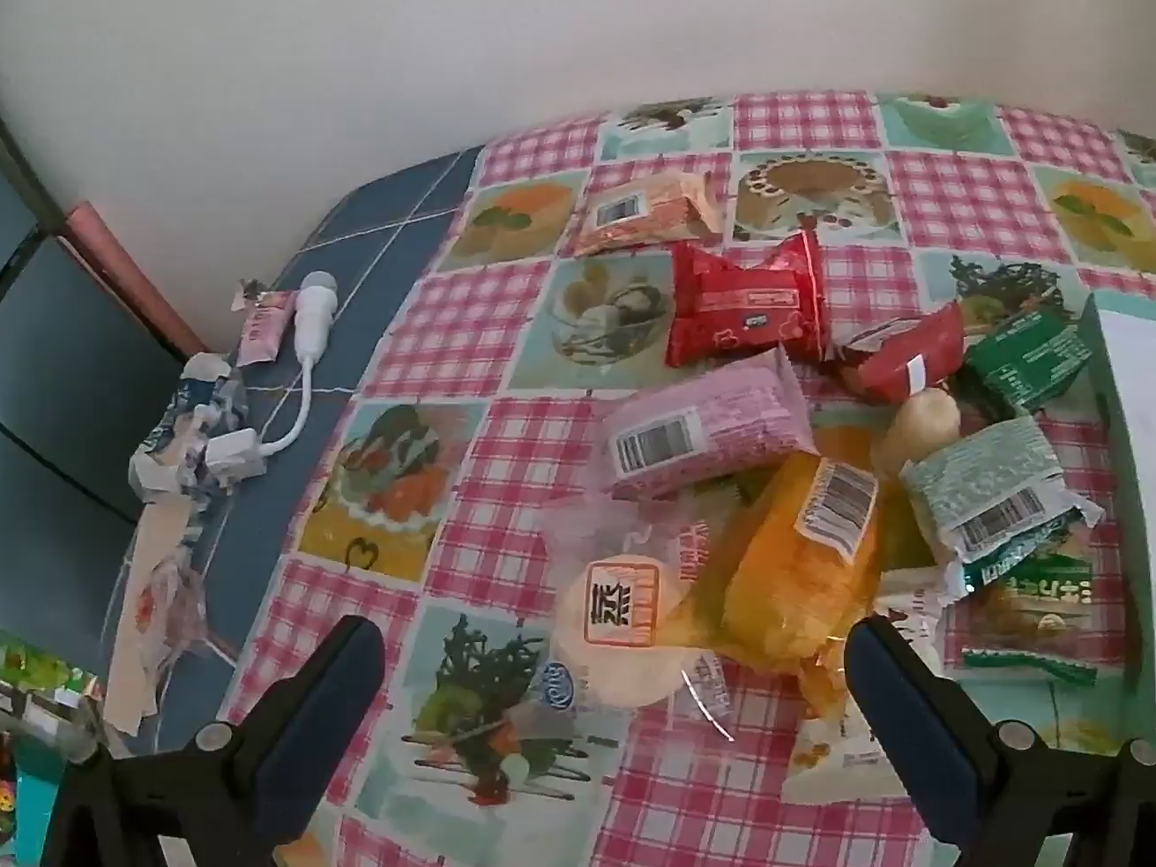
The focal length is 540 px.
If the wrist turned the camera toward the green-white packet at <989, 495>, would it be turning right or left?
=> Right.
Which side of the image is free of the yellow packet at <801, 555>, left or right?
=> Left.
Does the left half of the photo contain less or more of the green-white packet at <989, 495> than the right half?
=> Less.
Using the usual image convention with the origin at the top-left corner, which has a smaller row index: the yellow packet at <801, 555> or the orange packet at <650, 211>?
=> The orange packet.
